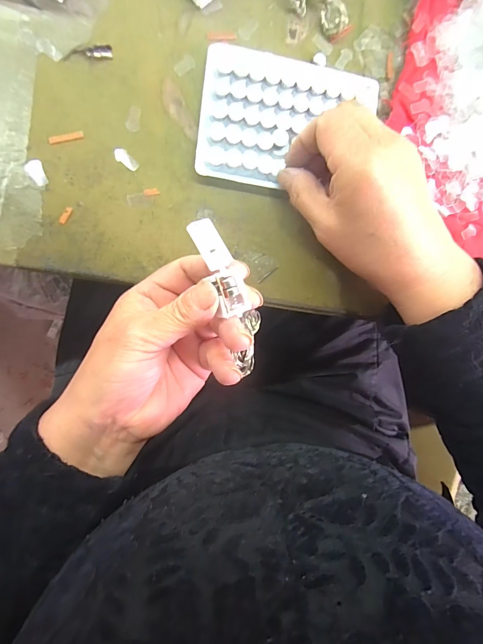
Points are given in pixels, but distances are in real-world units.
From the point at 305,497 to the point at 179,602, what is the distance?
6.8cm

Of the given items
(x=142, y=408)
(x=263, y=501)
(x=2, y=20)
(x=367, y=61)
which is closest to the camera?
(x=263, y=501)

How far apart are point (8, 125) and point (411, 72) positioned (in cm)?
29.4

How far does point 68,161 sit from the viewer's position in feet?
0.73

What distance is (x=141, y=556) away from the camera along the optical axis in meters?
0.14

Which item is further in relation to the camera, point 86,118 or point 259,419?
point 259,419

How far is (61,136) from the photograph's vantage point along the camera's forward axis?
0.22 metres

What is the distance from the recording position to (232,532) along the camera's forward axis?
0.14 meters

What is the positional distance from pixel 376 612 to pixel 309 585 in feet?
0.08

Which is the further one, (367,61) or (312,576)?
(367,61)

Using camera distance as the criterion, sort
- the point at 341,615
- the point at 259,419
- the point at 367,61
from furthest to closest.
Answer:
the point at 259,419, the point at 367,61, the point at 341,615

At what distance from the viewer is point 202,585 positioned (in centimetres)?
12.4

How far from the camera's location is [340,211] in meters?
0.19

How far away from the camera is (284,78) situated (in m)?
0.24

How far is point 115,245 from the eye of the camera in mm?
230

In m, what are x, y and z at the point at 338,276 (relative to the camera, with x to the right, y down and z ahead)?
(0.076, -0.035, 0.257)

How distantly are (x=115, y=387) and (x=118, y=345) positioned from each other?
22 millimetres

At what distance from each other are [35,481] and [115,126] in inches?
9.10

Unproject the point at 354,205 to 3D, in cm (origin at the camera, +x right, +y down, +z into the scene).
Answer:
(6.3, -6.5, 18.4)

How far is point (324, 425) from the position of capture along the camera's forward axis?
1.150 feet

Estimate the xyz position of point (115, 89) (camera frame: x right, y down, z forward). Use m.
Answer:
(-0.087, -0.161, 0.229)

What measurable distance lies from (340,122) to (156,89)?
135 millimetres

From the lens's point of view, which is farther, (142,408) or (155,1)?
(155,1)
